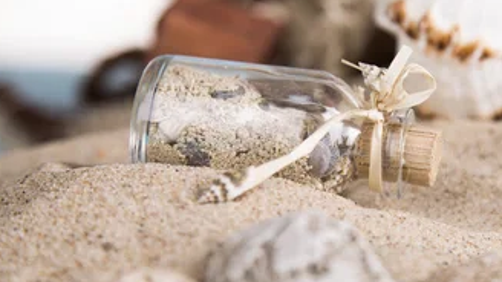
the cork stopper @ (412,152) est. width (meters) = 0.010
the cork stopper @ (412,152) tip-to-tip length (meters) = 0.016
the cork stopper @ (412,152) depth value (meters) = 0.209
